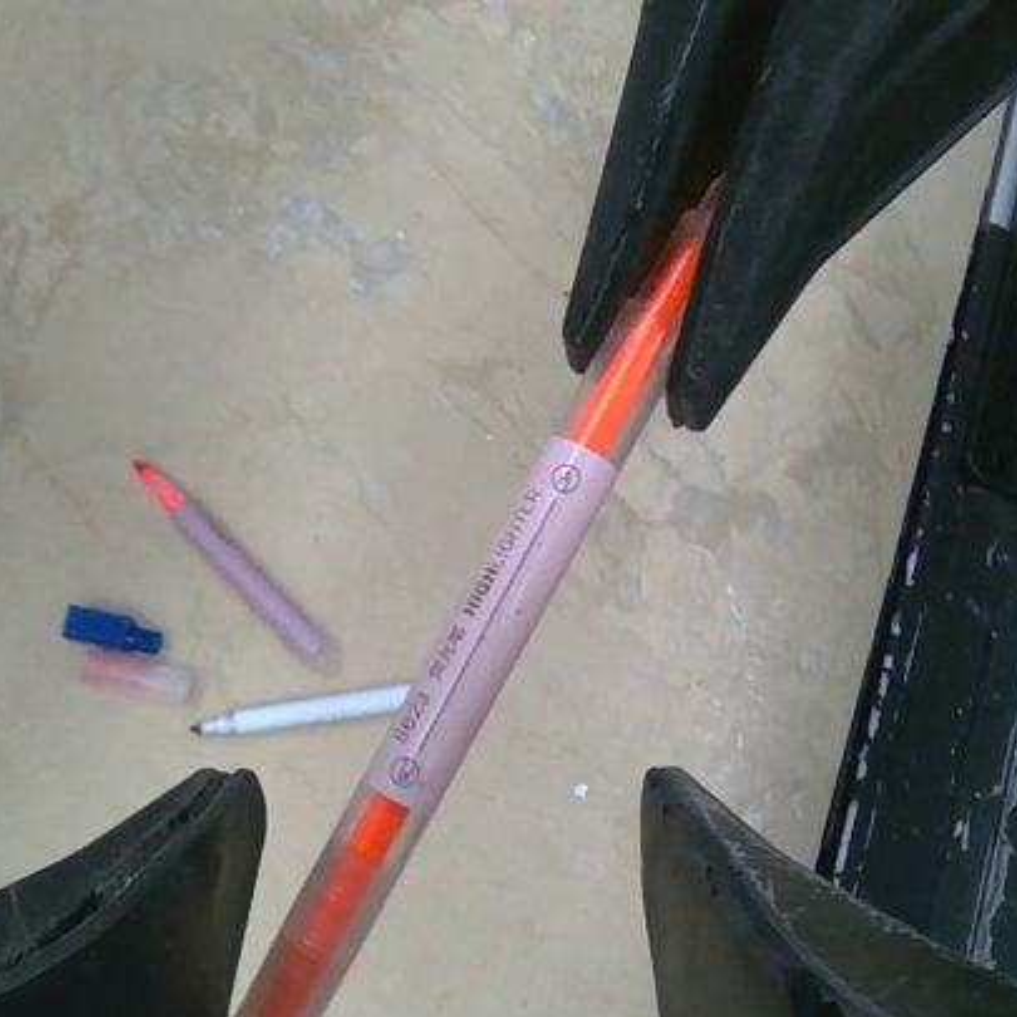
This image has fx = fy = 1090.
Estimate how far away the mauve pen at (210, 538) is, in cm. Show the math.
True size ≈ 10.6 cm
Edge pixels: (138, 463), (332, 666)
Size in pixels = √((332 − 138)² + (666 − 463)²) = 281 px
Depth = focal length × true size ÷ size in pixels = 1090 × 10.6 ÷ 281 = 41.1 cm
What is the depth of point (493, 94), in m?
0.473
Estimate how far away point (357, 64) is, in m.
0.465
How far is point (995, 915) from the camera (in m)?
0.420
